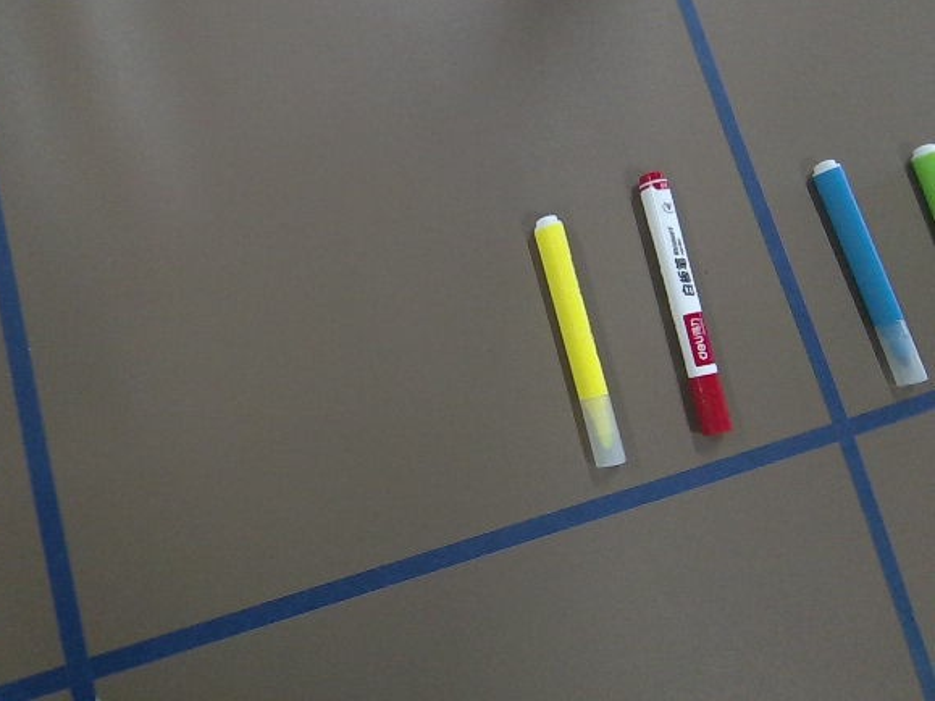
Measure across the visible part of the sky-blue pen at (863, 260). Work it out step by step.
True size ≈ 13.3 cm
Edge pixels: (823, 162), (914, 384)
Size in the image = √((914 − 823)² + (384 − 162)²) = 240 px
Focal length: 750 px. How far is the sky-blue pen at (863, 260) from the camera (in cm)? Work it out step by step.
Depth = focal length × true size ÷ size in the image = 750 × 13.3 ÷ 240 = 41.6 cm
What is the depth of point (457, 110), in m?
0.413
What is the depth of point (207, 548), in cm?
35.3
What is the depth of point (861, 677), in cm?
38.7
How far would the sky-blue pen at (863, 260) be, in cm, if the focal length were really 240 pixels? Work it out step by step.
Depth = focal length × true size ÷ size in the image = 240 × 13.3 ÷ 240 = 13.3 cm
